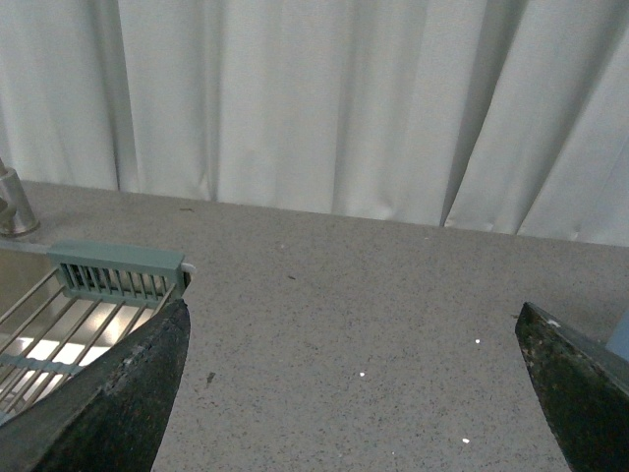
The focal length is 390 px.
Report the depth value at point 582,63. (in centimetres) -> 52.4cm
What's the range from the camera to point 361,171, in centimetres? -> 64.1cm
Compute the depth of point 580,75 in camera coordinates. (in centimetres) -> 53.2cm
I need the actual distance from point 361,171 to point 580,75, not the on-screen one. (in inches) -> 12.9in
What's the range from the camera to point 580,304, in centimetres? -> 53.0cm
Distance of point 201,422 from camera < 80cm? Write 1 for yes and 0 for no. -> 1
